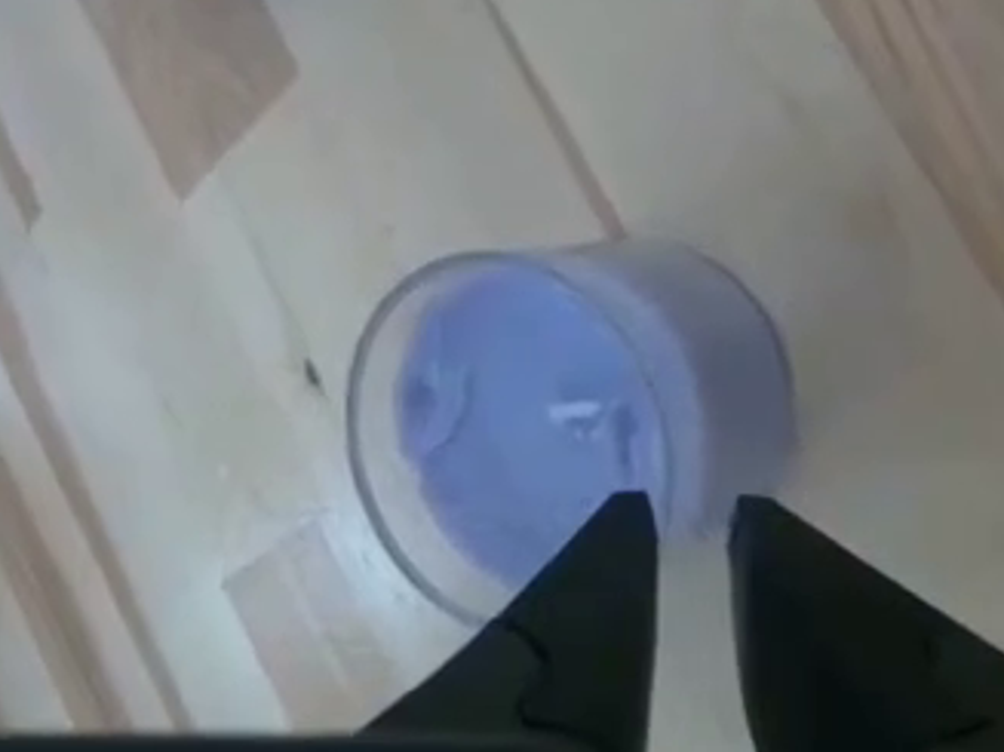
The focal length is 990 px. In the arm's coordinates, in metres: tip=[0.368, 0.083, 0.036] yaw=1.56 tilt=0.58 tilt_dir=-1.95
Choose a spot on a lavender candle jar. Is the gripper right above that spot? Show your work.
Lavender candle jar: at (569, 372)
Spot straight below the gripper: (824, 448)
Error right in the image ≈ -0.018 m
Error up in the image ≈ 0.015 m
Image right, in the arm's axes = (cos(yaw), sin(yaw)) = (cos(1.56), sin(1.56)) = (0.011, 1.000)
Image up, in the arm's axes = (-sin(yaw), cos(yaw)) = (-1.000, 0.011)
Move = error right × image right + error up × image up = -0.018 × (0.011, 1.000) + 0.015 × (-1.000, 0.011) = (-0.015, -0.018) m
New position = tip + move = (0.368, 0.083) + (-0.015, -0.018) = (0.353, 0.065) m
Length of the move = √((-0.015)² + (-0.018)²) = 0.023 m
Lined up (within 0.02 m)? 0.023 ≥ 0.02, so no
